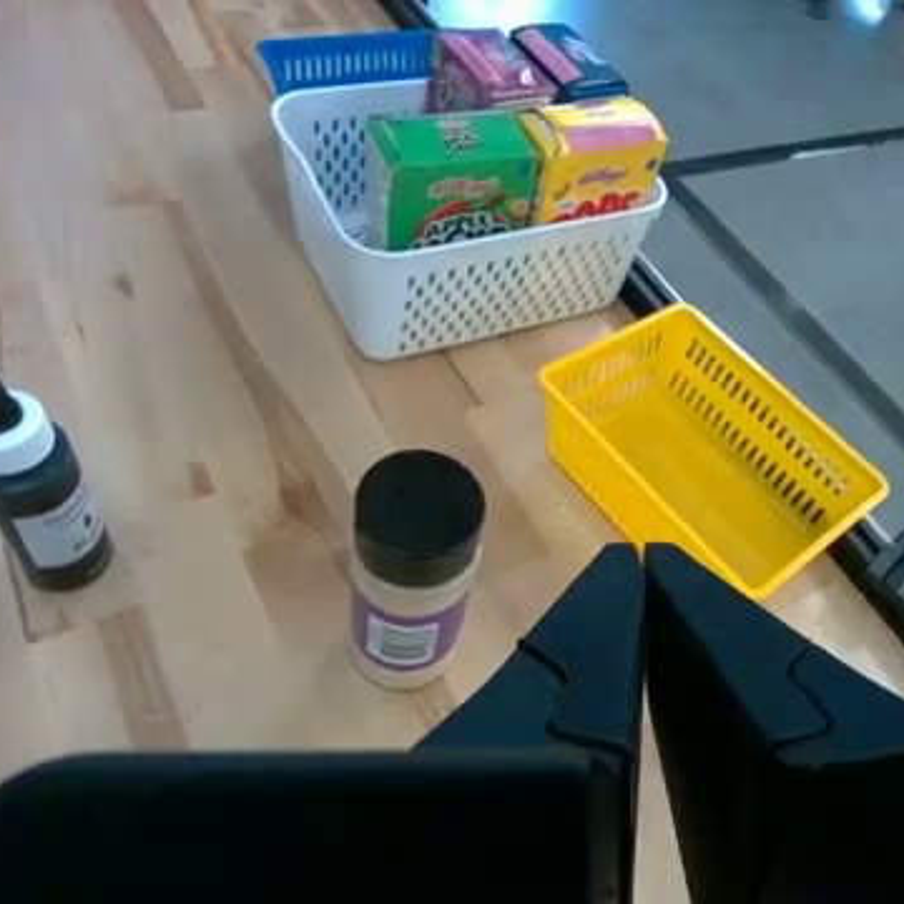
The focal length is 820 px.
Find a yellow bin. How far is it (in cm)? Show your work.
Position in the image: (721, 475)
Edges: (581, 350), (812, 555)
Apparent size = sqrt((812 - 581)**2 + (555 - 350)**2) = 309 px
Physical size ~ 16.0 cm
Distance from the camera = focal length * physical size / apparent size = 820 * 16.0 / 309 = 42.5 cm
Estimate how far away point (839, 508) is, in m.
0.413
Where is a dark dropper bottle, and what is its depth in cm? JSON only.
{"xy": [18, 460], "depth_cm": 28.1}
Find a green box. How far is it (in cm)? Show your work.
Position in the image: (453, 161)
Edges: (374, 184), (539, 175)
Apparent size = sqrt((539 - 374)**2 + (184 - 175)**2) = 165 px
Physical size ~ 8.0 cm
Distance from the camera = focal length * physical size / apparent size = 820 * 8.0 / 165 = 39.8 cm
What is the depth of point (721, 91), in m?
2.488
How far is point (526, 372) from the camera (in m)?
0.476
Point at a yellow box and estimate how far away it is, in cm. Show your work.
Position in the image: (598, 136)
Edges: (589, 102), (605, 211)
Apparent size = sqrt((605 - 589)**2 + (211 - 102)**2) = 110 px
Physical size ~ 5.5 cm
Distance from the camera = focal length * physical size / apparent size = 820 * 5.5 / 110 = 41.0 cm
